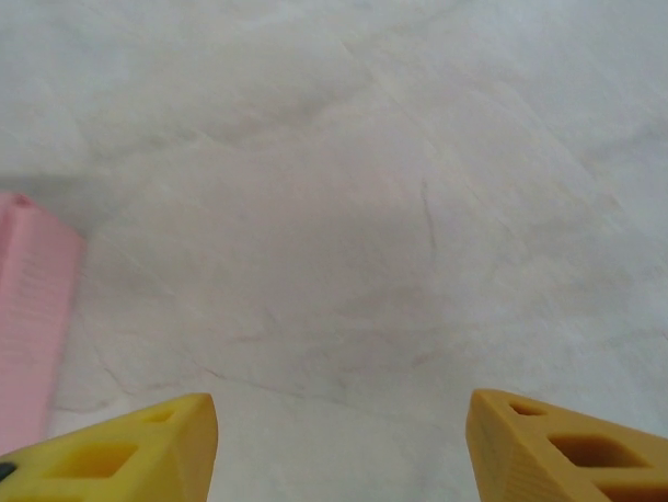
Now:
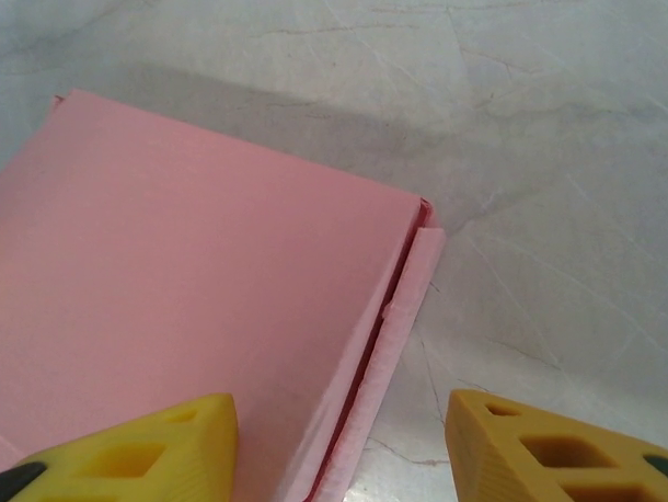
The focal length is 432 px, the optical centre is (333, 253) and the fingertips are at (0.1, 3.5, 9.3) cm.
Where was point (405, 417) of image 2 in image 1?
[77, 378]
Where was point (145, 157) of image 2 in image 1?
out of view
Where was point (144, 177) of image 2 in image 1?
out of view
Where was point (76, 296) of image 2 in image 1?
out of view
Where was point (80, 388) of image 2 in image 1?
out of view
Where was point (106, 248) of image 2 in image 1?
out of view
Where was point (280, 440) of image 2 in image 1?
out of view
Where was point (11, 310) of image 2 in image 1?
out of view
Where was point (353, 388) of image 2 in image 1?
out of view
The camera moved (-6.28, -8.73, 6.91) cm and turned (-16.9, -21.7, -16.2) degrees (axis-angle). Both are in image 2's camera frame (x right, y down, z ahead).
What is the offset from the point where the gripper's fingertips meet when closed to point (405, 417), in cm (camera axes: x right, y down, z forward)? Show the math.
In image 1: (77, 378)
Lens distortion: small
Without the rotation = (77, 378) rotated by (16.9, 21.7, 16.2) degrees = (263, 197)
Parallax in y = 197 − 417 = -220 px
Pixels from centre = 197 − 253 = -56 px
Depth = (focal length × move down − pixels from centre × move ahead) / parallax = (432 × (-8.73) − (-56) × 6.91) / (-220) = (-3771.36 − (-386.96)) / (-220) = -3384.4 / (-220) = 15.4 cm
Right of the camera = (x − centre x) × depth / focal length = (405 − 333) × 15.4 / 432 = 2.6 cm
Down from the camera = (y − centre y) × depth / focal length = (417 − 253) × 15.4 / 432 = 5.8 cm
From the fingertips = (right, down, depth) − fingertips = (2.6, 5.8, 15.4) − (0.1, 3.5, 9.3) = (2.5, 2.3, 6.1) cm
Between the fingers? no
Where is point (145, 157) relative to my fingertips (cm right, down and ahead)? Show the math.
In image 1: out of view, so can't triangulate
Depth ≈ 14.2 cm
Right of the camera = (x − centre x) × depth / focal length = (145 − 333) × 14.2 / 432 = -6.2 cm
Down from the camera = (y − centre y) × depth / focal length = (157 − 253) × 14.2 / 432 = -3.2 cm
From the fingertips = (right, down, depth) − fingertips = (-6.2, -3.2, 14.2) − (0.1, 3.5, 9.3) = (-6.3, -6.7, 4.9) cm
Between the fingers? no
